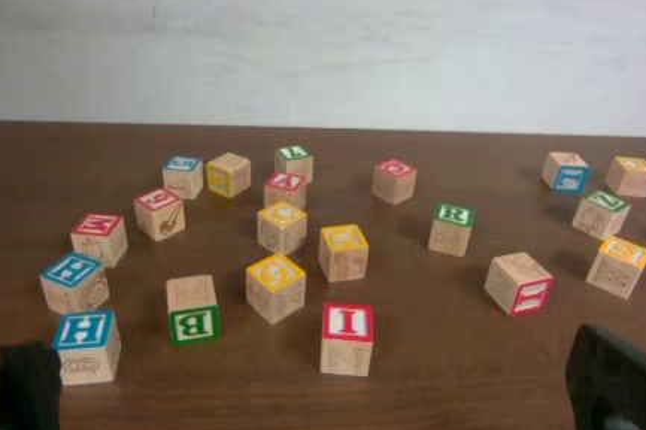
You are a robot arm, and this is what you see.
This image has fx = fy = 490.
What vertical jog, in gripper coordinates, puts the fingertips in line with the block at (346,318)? down by 12.6 cm
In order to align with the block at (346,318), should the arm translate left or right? right
